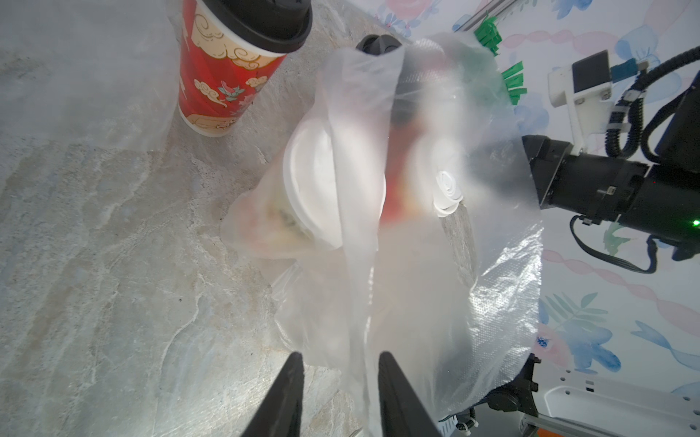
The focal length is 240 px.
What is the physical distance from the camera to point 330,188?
161mm

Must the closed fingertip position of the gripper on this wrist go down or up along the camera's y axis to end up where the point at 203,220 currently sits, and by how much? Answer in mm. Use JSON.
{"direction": "up", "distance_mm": 53}

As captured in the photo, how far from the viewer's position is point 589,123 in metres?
0.250

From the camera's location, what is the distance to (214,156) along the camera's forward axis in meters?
0.292

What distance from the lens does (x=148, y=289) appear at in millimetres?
233

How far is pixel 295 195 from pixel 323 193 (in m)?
0.018

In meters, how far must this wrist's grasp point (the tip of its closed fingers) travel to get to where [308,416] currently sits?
0.279

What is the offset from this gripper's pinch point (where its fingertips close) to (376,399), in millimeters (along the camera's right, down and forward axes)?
(19, 53, 57)

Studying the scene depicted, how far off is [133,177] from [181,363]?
0.582 feet

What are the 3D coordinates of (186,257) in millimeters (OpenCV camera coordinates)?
(-166, 34, 256)

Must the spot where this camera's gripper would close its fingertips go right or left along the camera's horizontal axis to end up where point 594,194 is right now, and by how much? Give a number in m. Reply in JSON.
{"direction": "right", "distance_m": 0.239}

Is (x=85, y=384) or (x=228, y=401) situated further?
(x=228, y=401)

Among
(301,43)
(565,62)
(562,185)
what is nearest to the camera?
(301,43)

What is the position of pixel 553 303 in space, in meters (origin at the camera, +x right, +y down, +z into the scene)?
(0.534, 0.193, 0.625)

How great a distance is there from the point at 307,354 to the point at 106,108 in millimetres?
329

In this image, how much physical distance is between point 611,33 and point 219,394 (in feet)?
2.954

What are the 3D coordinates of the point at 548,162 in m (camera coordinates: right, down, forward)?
(0.206, -0.057, 0.247)

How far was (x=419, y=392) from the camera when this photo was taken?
30.3cm

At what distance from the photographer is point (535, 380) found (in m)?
0.390

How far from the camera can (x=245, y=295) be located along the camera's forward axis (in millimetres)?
286

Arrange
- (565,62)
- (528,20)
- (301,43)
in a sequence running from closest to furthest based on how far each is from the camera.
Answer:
1. (301,43)
2. (565,62)
3. (528,20)

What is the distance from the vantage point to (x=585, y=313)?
580mm

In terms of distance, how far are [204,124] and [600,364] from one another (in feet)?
2.995

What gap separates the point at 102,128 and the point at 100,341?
181mm

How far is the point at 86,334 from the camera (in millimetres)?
203

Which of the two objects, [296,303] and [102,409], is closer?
[102,409]

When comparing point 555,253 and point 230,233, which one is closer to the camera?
point 230,233
